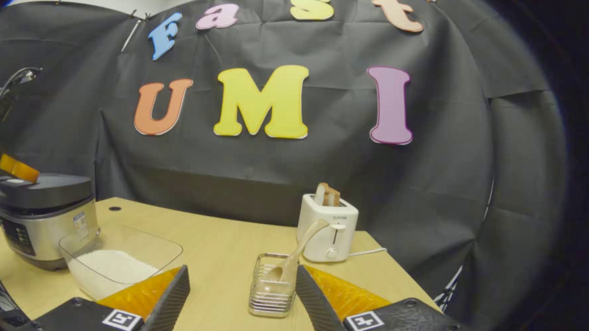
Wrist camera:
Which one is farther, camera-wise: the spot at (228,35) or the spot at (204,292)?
The spot at (228,35)
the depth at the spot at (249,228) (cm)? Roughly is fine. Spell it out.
Seventy-three centimetres
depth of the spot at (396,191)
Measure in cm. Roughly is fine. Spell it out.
Seventy-three centimetres
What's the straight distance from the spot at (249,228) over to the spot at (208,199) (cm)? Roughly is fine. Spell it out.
Twenty-two centimetres
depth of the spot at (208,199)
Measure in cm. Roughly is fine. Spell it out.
Eighty centimetres
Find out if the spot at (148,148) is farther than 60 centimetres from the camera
Yes
